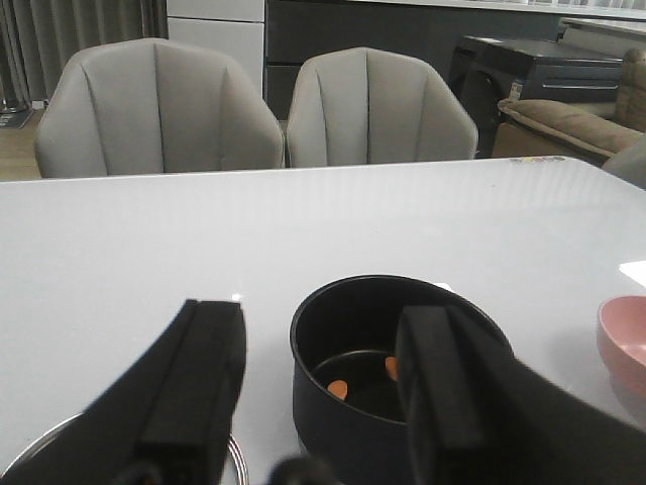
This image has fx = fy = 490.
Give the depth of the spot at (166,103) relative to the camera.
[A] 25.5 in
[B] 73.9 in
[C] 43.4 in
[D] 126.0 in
[C]
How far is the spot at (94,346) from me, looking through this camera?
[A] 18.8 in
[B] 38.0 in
[A]
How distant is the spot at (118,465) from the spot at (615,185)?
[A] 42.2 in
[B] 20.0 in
[A]
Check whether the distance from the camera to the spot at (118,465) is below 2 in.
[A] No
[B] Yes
[A]
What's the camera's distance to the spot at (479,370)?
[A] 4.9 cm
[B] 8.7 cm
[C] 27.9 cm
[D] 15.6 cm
[B]
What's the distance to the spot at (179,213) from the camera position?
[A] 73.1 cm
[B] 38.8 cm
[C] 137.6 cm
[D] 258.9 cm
[A]
